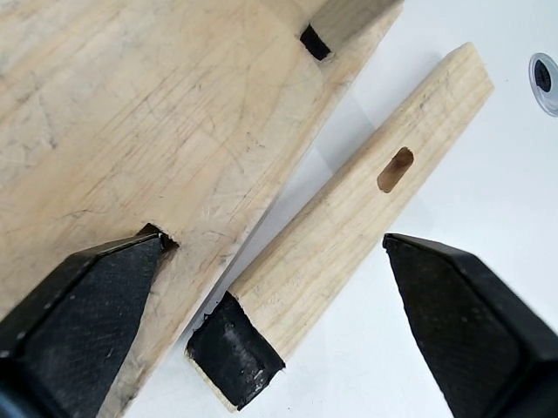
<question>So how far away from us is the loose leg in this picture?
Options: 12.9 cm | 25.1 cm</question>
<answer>12.9 cm</answer>
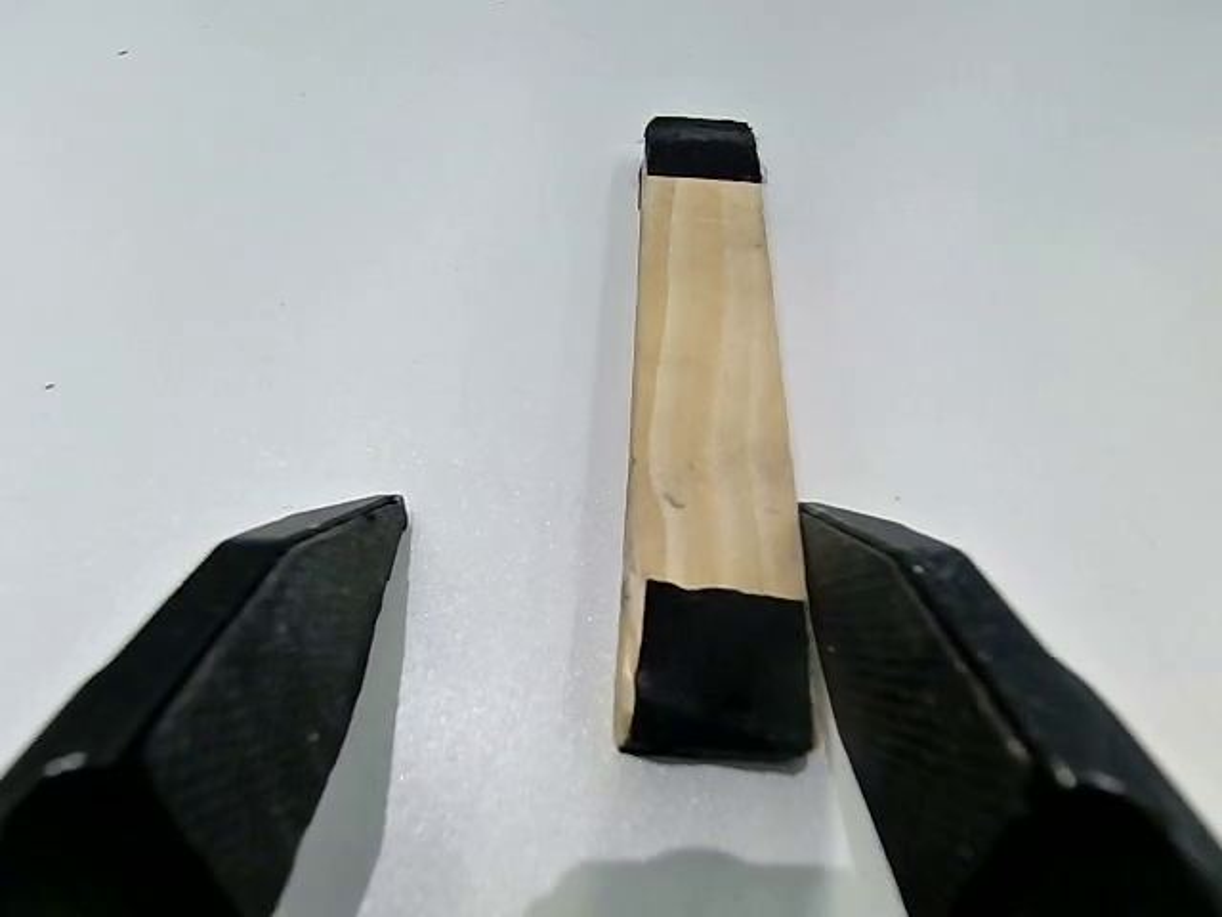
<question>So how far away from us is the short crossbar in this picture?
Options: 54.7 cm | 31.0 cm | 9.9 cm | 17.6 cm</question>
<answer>9.9 cm</answer>
